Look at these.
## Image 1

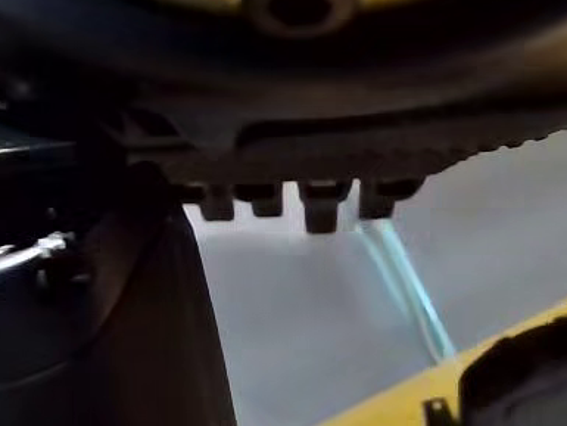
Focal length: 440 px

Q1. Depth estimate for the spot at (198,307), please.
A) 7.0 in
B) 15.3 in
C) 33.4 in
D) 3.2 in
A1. D

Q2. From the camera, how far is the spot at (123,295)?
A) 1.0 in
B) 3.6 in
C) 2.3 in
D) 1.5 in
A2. C

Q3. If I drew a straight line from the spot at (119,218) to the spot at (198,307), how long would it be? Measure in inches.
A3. 1.1 in

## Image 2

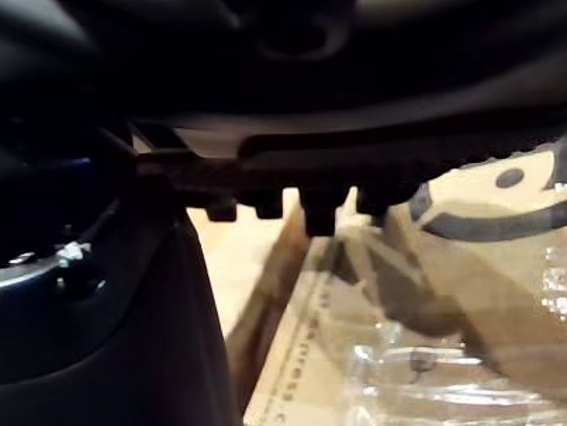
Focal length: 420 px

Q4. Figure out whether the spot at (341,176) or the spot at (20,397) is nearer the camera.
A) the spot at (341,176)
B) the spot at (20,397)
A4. B

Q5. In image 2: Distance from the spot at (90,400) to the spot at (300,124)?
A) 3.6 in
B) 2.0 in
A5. B

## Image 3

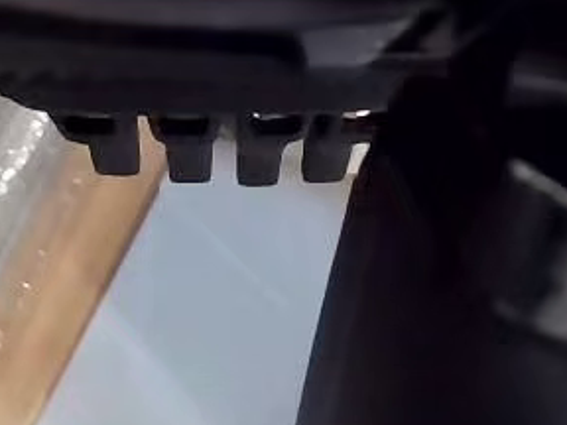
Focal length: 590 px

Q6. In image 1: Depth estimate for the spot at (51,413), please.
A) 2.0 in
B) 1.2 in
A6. A

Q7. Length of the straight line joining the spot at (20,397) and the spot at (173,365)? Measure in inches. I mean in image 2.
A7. 0.9 in

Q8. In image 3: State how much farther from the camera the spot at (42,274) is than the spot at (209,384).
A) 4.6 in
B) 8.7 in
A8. B

